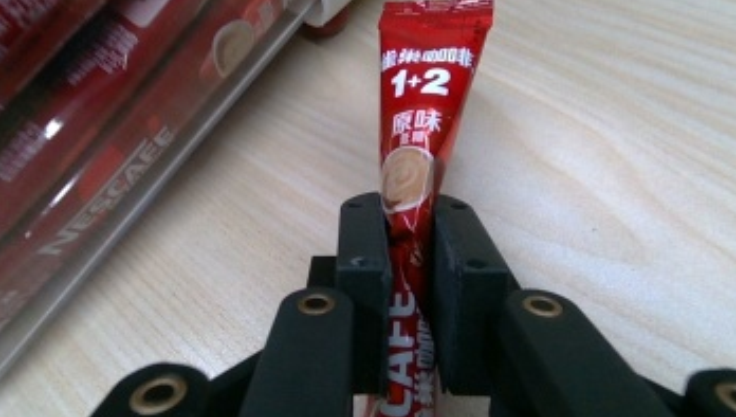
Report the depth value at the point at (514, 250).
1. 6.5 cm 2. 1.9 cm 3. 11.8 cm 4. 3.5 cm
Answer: 3.
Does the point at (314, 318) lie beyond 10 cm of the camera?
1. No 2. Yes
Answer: 1.
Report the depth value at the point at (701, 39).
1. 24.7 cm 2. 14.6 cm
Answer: 2.
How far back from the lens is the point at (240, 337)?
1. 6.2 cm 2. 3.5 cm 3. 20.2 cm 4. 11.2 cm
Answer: 4.
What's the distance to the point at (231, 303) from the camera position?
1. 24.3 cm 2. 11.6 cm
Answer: 2.
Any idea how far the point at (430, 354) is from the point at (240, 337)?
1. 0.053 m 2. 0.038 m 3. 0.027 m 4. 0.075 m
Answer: 1.
